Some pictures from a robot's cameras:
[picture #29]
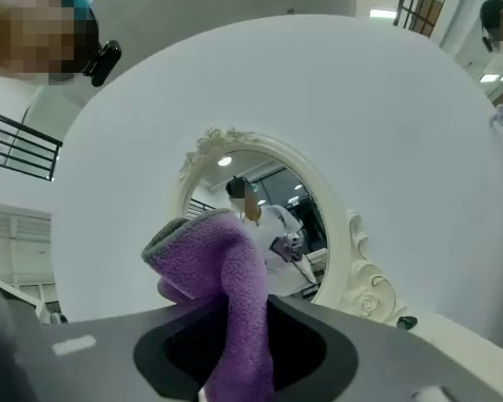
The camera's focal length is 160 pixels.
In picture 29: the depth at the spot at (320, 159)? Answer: 17.2 in
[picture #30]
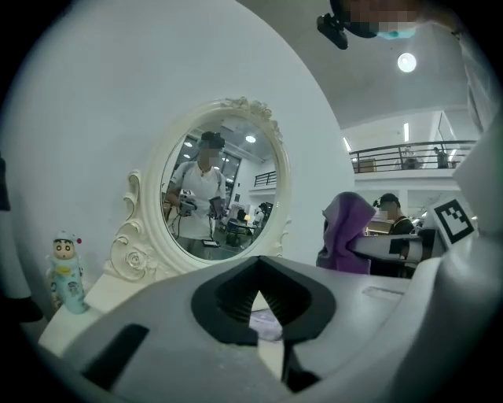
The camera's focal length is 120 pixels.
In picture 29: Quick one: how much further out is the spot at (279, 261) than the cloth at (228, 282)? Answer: 13.6 in
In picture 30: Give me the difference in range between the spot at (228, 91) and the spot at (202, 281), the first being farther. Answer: 11.5 in
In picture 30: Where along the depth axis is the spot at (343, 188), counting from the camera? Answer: 42.0 in
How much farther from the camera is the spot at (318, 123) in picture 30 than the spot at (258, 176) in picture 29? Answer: 9.6 in
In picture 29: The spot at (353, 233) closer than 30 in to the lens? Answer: Yes
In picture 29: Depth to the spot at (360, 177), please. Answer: 15.5 in
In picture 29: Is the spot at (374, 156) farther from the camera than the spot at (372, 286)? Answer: Yes
